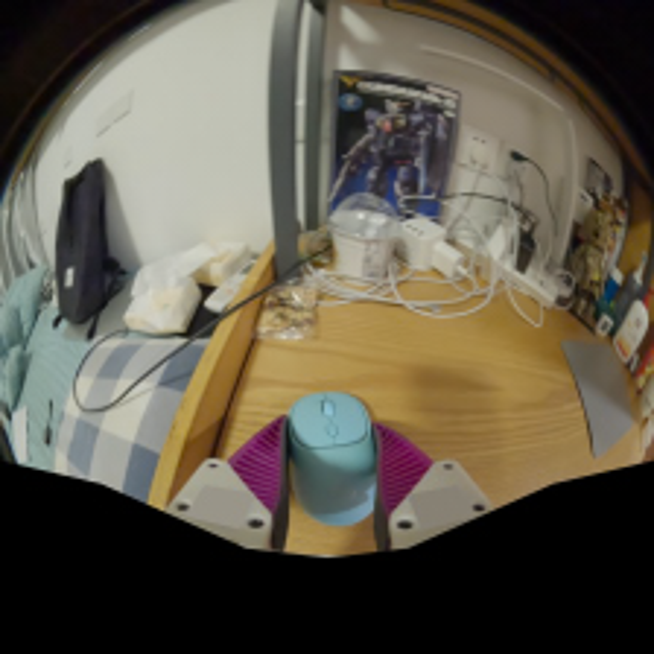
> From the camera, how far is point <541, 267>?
36 centimetres.
